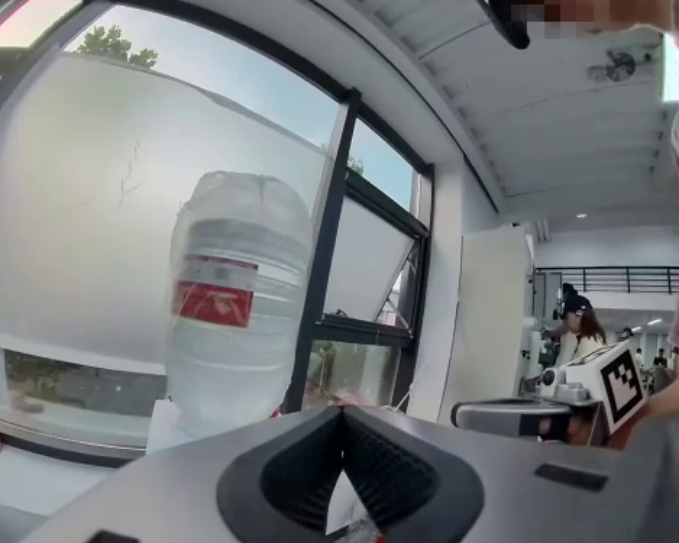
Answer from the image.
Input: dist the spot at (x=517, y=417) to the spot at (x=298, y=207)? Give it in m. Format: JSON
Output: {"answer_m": 0.430}
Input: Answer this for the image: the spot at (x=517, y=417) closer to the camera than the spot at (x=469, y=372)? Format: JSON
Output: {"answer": true}
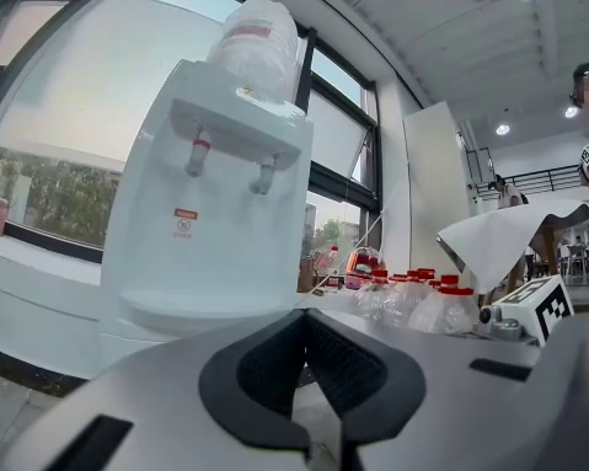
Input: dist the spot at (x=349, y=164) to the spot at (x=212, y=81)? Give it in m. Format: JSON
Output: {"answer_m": 1.386}
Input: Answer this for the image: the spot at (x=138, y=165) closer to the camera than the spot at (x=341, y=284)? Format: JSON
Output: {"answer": true}
